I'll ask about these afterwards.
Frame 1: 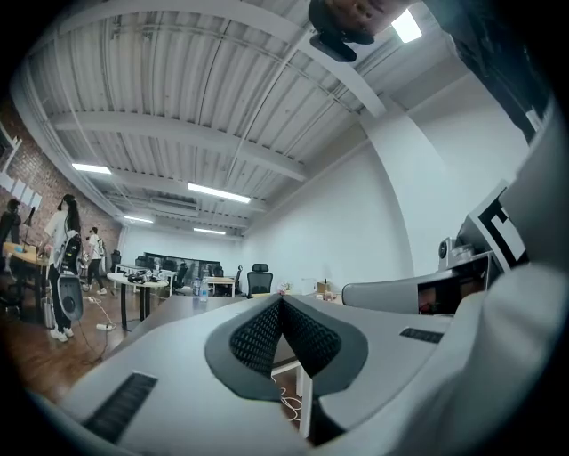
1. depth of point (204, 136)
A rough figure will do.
1.6 m
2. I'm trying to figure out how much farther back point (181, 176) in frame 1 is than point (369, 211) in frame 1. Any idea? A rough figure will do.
1.1 m
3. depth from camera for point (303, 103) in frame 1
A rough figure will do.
1.4 m
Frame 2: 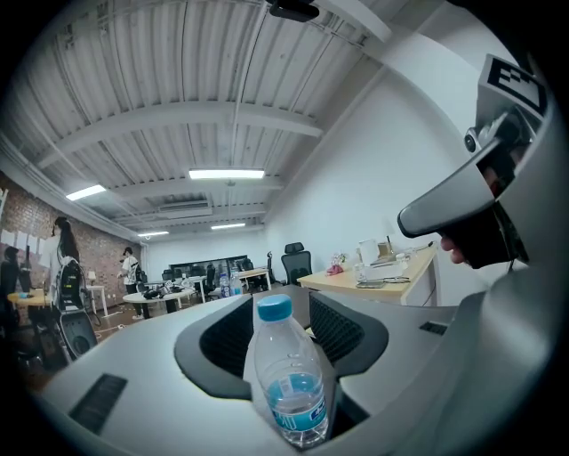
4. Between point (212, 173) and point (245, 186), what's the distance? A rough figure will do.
1.3 m
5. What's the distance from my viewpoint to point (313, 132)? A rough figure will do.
1.9 m
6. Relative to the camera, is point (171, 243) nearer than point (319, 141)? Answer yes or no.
No
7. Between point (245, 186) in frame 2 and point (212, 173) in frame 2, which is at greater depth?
Point (245, 186) in frame 2
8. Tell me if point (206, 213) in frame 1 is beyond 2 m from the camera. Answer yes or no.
Yes
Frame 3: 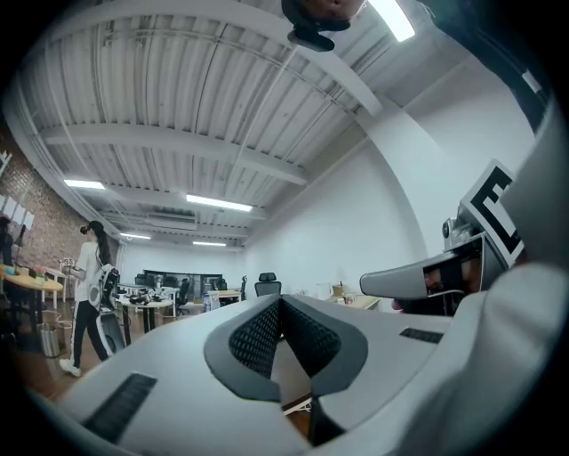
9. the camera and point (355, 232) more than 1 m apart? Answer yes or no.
Yes
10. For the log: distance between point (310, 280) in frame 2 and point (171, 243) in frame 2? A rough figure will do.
5.1 m
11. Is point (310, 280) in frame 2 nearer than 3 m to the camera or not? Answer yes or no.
Yes
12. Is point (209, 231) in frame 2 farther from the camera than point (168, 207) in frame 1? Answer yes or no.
Yes
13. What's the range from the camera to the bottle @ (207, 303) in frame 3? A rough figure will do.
1.0 m
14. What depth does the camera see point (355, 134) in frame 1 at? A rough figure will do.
1.7 m
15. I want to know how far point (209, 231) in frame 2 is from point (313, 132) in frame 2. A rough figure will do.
4.5 m
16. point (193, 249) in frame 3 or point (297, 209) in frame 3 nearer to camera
Point (297, 209) in frame 3
